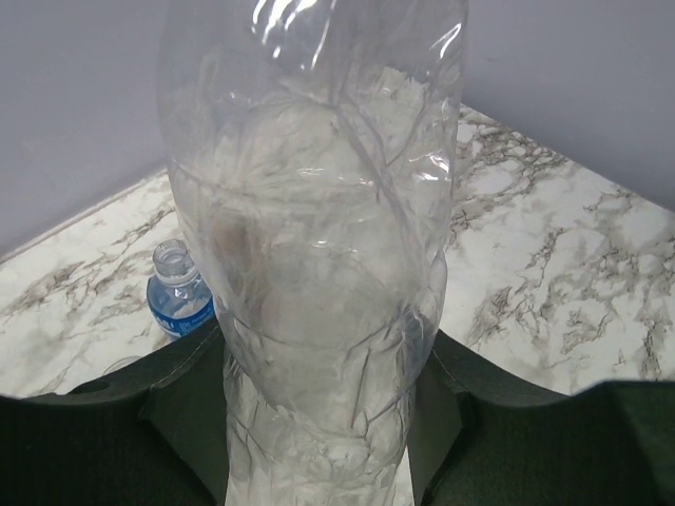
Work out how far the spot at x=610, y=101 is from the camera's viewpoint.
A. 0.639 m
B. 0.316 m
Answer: A
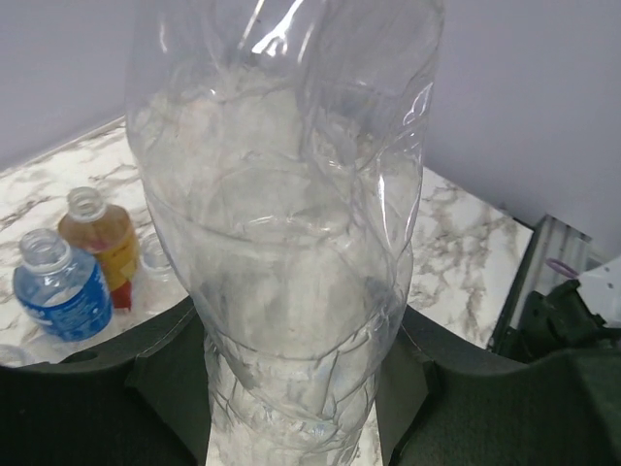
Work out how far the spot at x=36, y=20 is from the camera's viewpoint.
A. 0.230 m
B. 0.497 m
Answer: B
